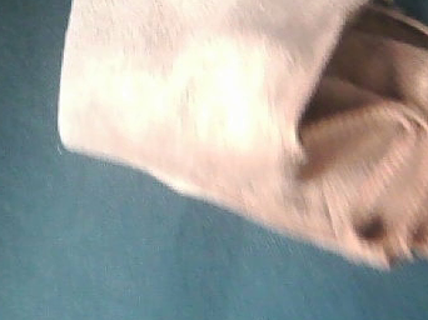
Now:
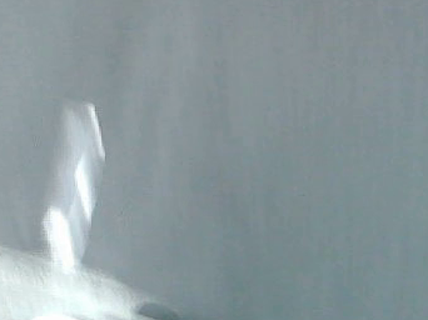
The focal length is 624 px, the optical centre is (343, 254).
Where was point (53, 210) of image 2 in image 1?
out of view
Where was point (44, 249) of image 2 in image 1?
out of view
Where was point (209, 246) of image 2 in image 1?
out of view
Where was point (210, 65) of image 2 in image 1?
out of view
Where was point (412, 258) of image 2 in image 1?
out of view
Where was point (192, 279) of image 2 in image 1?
out of view
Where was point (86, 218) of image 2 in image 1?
out of view
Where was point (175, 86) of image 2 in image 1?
out of view
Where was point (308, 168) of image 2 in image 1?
out of view
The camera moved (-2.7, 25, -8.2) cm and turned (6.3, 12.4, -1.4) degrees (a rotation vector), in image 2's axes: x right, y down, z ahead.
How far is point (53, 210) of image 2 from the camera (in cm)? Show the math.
Match in image 1: out of view, so can't triangulate
Estimated depth ≈ 39.1 cm
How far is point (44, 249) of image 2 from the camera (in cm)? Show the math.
Match in image 1: out of view, so can't triangulate
Estimated depth ≈ 39.3 cm
